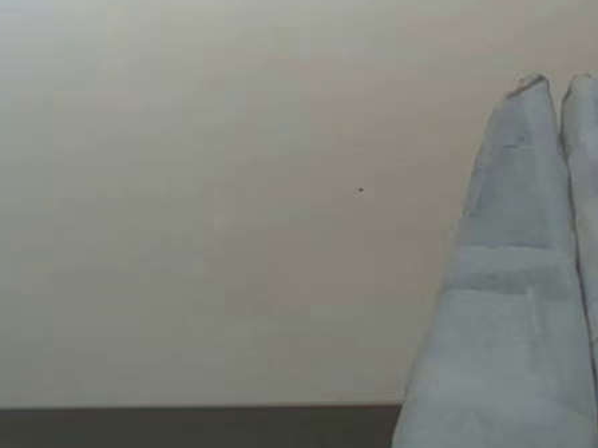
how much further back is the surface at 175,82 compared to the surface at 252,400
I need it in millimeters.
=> ~121 millimeters
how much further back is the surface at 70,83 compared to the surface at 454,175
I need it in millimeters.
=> ~75 millimeters
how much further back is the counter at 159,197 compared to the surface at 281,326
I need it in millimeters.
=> ~53 millimeters
